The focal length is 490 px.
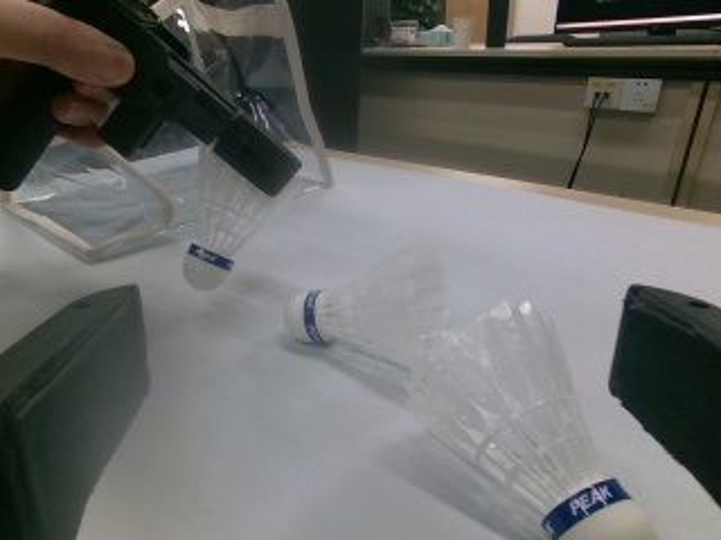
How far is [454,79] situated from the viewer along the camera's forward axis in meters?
1.623

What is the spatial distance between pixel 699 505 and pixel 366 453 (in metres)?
0.111

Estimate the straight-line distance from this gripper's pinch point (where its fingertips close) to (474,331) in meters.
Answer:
0.064

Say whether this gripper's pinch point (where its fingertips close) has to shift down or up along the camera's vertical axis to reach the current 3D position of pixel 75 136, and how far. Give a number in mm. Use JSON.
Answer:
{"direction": "up", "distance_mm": 74}

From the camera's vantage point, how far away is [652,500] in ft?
0.554

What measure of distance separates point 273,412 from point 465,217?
0.262 m

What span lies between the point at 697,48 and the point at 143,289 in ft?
4.715

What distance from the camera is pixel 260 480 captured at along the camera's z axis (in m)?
0.173

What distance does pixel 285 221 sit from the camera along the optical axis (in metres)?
0.409

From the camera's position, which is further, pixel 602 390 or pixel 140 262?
pixel 140 262

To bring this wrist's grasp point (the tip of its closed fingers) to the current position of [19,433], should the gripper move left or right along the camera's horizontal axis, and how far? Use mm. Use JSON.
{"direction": "left", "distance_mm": 42}

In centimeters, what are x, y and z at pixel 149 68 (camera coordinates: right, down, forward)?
(-8.6, -8.2, 19.4)

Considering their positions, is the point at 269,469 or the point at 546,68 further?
the point at 546,68

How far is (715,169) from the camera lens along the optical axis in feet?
4.307

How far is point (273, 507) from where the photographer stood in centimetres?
16.3

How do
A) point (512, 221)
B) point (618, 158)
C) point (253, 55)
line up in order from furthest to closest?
1. point (618, 158)
2. point (253, 55)
3. point (512, 221)

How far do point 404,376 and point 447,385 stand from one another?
0.197 ft

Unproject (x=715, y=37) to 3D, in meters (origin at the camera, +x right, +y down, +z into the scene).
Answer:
(0.988, -0.652, 1.416)

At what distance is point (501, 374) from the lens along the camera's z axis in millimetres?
158

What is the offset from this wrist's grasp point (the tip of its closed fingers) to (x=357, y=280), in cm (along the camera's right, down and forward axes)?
(-0.4, -0.2, 11.7)

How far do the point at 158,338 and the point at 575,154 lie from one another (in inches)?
58.49

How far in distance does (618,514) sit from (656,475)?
0.057 metres

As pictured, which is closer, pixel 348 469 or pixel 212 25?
pixel 348 469

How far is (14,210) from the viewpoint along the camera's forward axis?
0.425 meters

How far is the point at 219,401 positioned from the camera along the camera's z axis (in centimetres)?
21.0

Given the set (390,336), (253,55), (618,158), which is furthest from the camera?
(618,158)

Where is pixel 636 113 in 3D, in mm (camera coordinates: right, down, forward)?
(743, -423, 1358)
